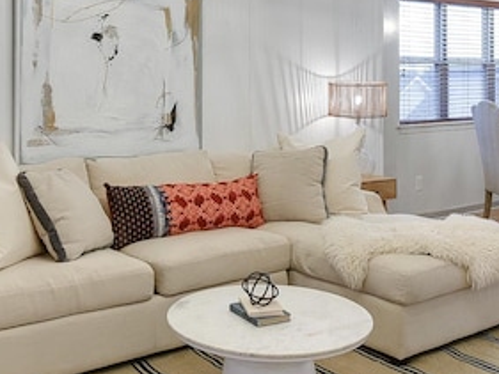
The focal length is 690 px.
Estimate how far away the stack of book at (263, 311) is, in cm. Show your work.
Edge pixels: (230, 311), (290, 315)
Actual size ≈ 22.0 cm
Size in pixels = √((290 - 230)² + (315 - 311)²) = 60 px
Depth = focal length × actual size / size in pixels = 690 × 22.0 / 60 = 253.0 cm
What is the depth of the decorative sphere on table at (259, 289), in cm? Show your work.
Edge pixels: (251, 272), (269, 305)
Actual size ≈ 14.3 cm
Size in pixels = √((269 - 251)² + (305 - 272)²) = 38 px
Depth = focal length × actual size / size in pixels = 690 × 14.3 / 38 = 259.7 cm
